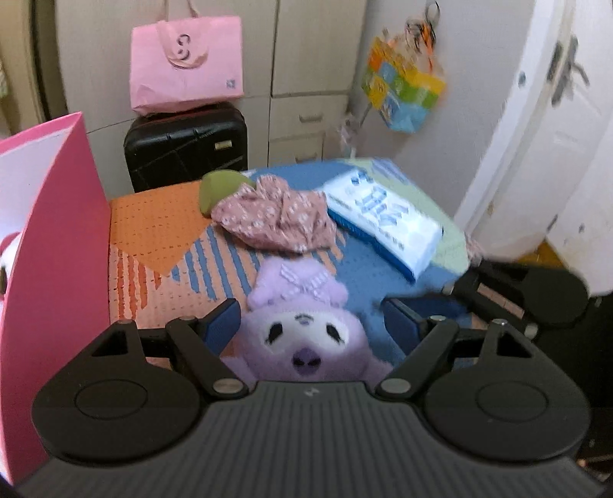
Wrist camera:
Query: How does the black suitcase located at (167,149) compare with the blue-and-white tissue pack in distance from the camera? Answer farther or closer.
Result: farther
Query: The black suitcase located at (167,149) doesn't move. Which way, right or left, does the blue-and-white tissue pack need to travel in the image to reach it?
Result: left
Query: The purple plush toy doesn't move. Which way, right or left, does the black suitcase located at (167,149) need to travel in the image to reach it?
Result: right
Query: So to get the purple plush toy to the pink floral cloth located at (273,217), are we moving it closer to the camera or farther from the camera?
Result: farther
Query: Is the pink tote bag located at (186,64) farther from the camera or closer to it than the pink floral cloth located at (273,217)?
Result: farther
Query: If the robot picked up the pink floral cloth located at (273,217), which horizontal direction would it need to carry it to reach the blue-and-white tissue pack?
Result: right
Query: Given that the purple plush toy won't move, must the pink tote bag located at (186,64) go left or right to reach it?
Result: right
Query: In the photo, compared with the blue-and-white tissue pack, is the pink tote bag located at (186,64) down or up?
Result: up
